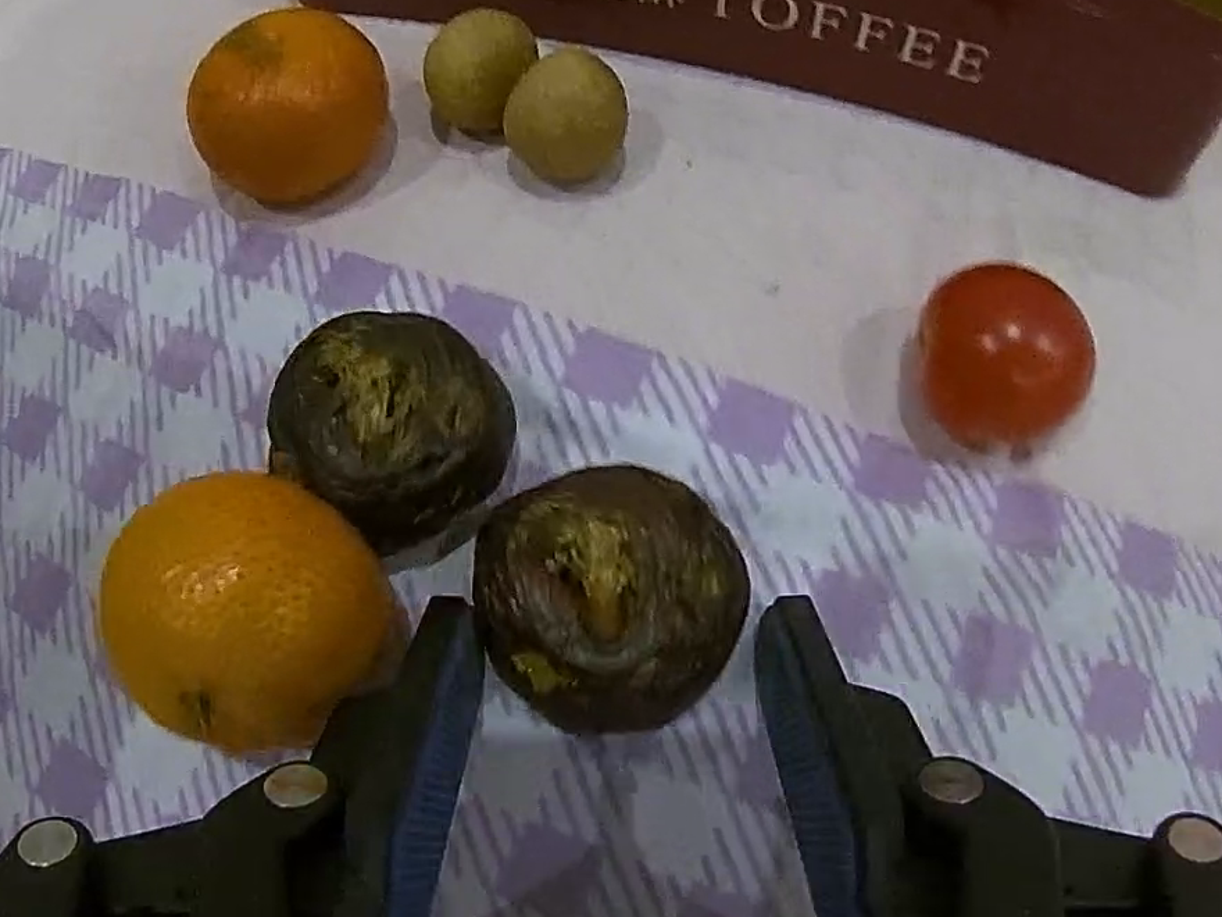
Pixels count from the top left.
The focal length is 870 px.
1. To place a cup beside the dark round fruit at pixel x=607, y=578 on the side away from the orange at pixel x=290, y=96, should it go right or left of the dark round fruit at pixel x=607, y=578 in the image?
right
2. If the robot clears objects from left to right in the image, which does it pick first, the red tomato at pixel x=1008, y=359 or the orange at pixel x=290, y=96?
the orange
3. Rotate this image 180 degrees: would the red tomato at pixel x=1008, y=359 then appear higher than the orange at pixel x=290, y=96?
yes
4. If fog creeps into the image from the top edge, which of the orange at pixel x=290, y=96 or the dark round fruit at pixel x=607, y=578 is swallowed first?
the orange
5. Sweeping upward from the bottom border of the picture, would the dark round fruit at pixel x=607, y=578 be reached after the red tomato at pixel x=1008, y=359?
no
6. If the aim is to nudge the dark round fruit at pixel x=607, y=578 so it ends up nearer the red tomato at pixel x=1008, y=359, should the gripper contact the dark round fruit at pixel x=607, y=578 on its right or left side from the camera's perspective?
left
